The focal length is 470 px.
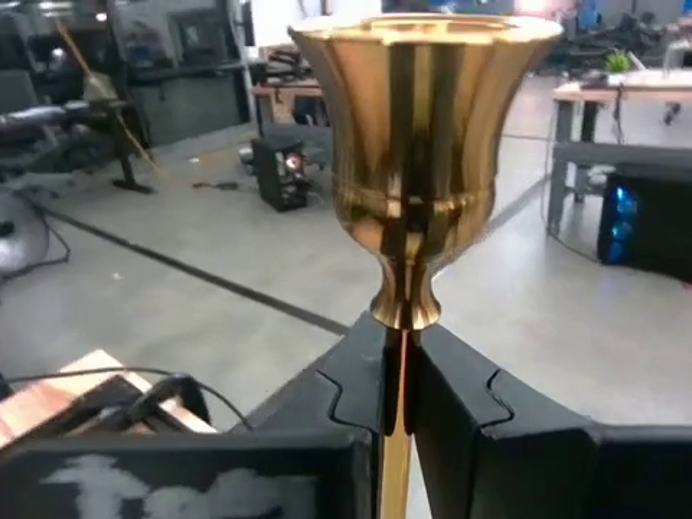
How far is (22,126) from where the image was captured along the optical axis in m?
3.527

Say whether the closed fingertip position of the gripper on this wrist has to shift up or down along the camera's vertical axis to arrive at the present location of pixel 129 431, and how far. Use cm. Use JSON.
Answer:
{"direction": "down", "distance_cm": 17.8}

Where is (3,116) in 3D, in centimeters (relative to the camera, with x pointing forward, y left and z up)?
(363.4, 263.8, 110.6)

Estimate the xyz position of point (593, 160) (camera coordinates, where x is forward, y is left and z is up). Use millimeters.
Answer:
(2385, -1284, 513)

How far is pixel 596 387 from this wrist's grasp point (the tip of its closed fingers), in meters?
1.802

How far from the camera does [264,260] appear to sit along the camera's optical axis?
283.1 cm

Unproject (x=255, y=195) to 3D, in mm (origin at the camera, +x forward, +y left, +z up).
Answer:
(3932, 749, 536)

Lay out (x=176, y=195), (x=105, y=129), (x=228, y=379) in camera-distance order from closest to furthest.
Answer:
(x=228, y=379)
(x=176, y=195)
(x=105, y=129)

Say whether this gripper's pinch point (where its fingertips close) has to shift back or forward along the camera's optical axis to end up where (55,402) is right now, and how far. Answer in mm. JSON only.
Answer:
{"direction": "forward", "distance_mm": 469}

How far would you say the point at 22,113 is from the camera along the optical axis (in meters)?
3.806

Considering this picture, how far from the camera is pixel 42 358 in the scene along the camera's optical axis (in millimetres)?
2118

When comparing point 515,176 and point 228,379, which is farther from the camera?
point 515,176

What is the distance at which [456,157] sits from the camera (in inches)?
2.98

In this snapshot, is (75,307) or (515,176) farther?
(515,176)

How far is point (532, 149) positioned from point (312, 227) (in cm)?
238.8

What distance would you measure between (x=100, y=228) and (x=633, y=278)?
11.594 feet

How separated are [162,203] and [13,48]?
6.110 ft

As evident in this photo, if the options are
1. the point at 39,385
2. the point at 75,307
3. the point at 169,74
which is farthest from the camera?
the point at 169,74

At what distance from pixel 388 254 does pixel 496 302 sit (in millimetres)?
2213

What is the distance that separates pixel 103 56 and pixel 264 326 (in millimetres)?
3855

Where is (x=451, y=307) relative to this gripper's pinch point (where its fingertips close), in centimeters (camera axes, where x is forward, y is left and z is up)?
(205.9, -47.9, -20.6)

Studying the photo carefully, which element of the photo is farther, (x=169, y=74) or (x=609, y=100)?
(x=169, y=74)

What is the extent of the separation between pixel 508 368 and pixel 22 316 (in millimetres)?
2430

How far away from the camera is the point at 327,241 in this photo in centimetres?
297.6

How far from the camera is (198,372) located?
6.331ft

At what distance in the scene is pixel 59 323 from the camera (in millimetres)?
2377

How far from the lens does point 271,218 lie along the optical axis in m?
3.431
